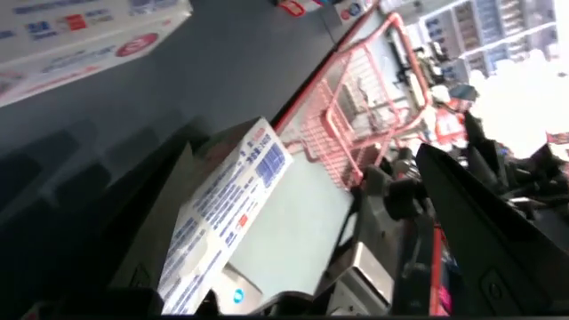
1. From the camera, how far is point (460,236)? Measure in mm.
94 millimeters
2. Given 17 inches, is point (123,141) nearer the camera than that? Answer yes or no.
yes
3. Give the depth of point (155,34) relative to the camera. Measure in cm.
16.8 centimeters
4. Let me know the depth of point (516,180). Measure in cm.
50.6 centimeters
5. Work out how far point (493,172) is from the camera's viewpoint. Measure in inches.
18.8 inches
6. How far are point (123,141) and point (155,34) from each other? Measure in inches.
2.7 inches
